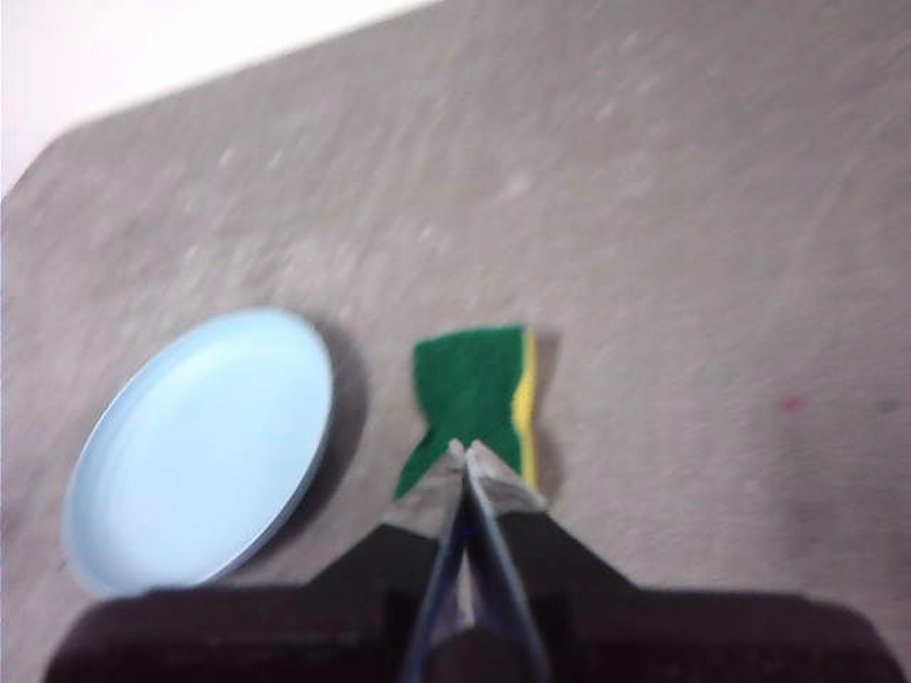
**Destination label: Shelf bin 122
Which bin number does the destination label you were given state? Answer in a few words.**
Shelf bin 122

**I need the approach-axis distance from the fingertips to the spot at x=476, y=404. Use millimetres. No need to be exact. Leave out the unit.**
174

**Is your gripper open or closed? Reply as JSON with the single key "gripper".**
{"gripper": "closed"}

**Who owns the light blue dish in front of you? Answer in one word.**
Unknown

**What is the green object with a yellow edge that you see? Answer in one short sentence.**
It looks like a scrubbing sponge.

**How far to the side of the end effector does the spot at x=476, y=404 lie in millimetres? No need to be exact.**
right by 5

